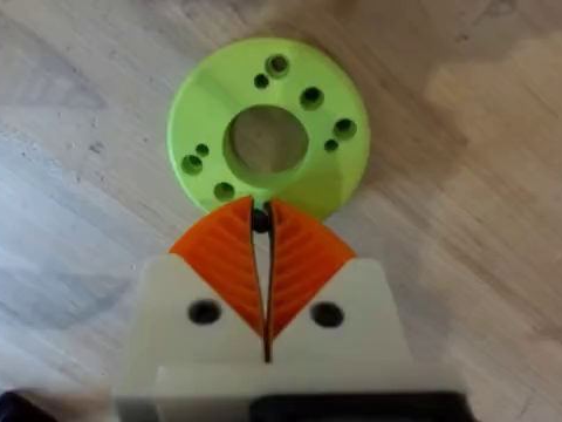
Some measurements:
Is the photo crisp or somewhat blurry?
Somewhat blurry
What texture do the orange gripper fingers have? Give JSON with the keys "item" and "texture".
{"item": "orange gripper fingers", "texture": "slanted ridges"}
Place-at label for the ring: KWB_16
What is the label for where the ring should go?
KWB_16
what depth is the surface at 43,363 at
28.1 cm
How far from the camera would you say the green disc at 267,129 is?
20.6 cm
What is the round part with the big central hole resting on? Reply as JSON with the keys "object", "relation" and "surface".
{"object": "round part with a big central hole", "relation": "on", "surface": "wooden surface"}
